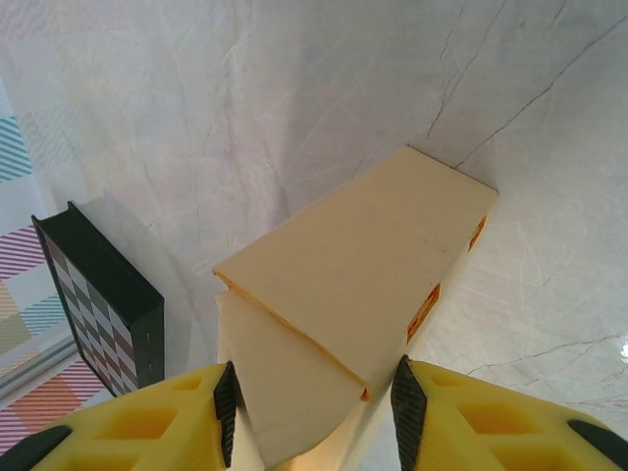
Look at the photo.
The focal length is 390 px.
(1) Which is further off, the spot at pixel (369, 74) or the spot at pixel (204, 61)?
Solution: the spot at pixel (204, 61)
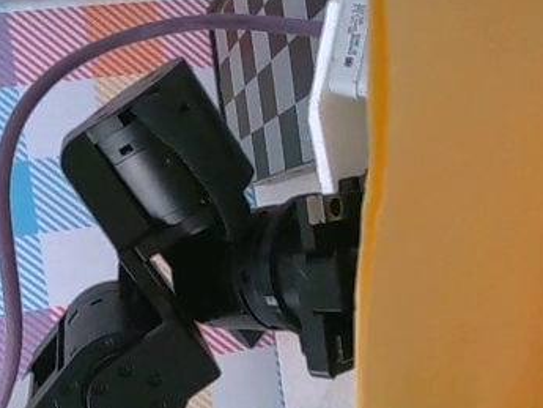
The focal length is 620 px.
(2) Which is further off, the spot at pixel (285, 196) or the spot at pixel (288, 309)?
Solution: the spot at pixel (285, 196)
